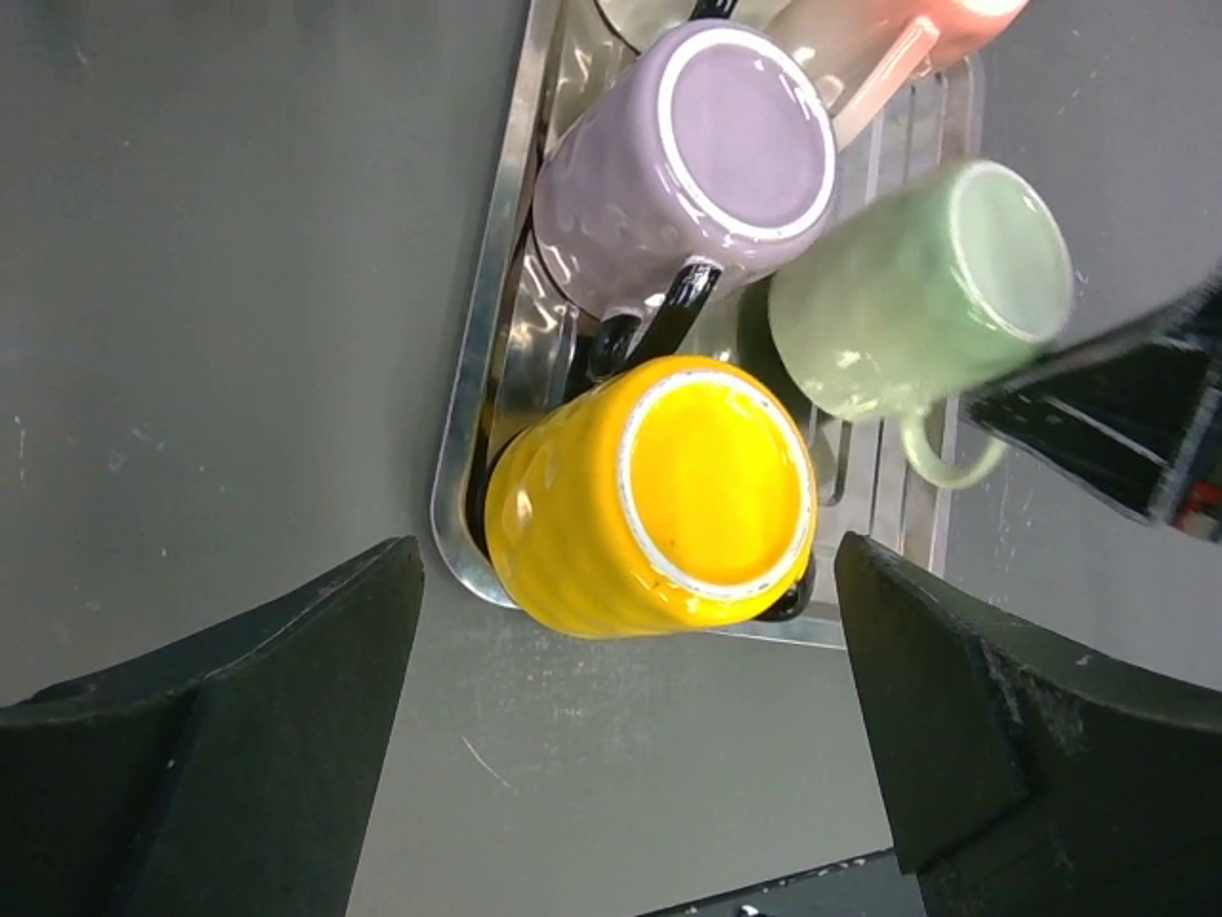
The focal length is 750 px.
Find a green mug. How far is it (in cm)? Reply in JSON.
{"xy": [936, 291], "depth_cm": 26.2}
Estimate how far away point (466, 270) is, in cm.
28.4
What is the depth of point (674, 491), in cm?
21.5
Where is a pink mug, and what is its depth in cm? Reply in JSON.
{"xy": [860, 48], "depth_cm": 31.6}
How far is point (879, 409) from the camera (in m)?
0.32
